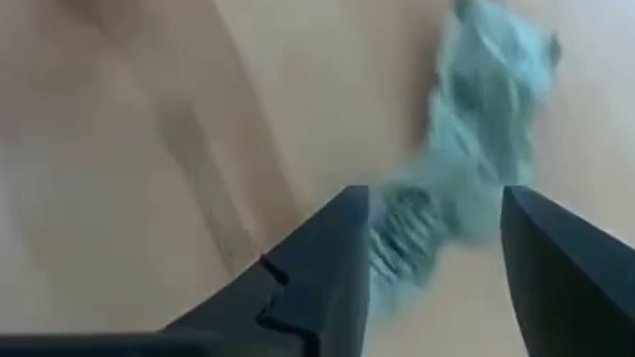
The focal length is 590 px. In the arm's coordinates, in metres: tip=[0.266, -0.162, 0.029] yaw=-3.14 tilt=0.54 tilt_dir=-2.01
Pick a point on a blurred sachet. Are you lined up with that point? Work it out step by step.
Blurred sachet: pixel (469, 139)
Going straight down, the gripper lands at: (402, 210)
Offset right in the picture ≈ 0.018 m
Offset up in the picture ≈ 0.017 m
Picture right, in the arm's axes = (cos(yaw), sin(yaw)) = (cos(-3.14), sin(-3.14)) = (-1.000, -0.002)
Picture up, in the arm's axes = (-sin(yaw), cos(yaw)) = (0.002, -1.000)
Move = offset right × picture right + offset up × picture up = 0.018 × (-1.000, -0.002) + 0.017 × (0.002, -1.000) = (-0.018, -0.017) m
Goal = tip + move = (0.266, -0.162) + (-0.018, -0.017) = (0.248, -0.179) m
Distance to move = √((-0.018)² + (-0.017)²) = 0.025 m
Lined up (within 0.02 m)? 0.025 ≥ 0.02, so no
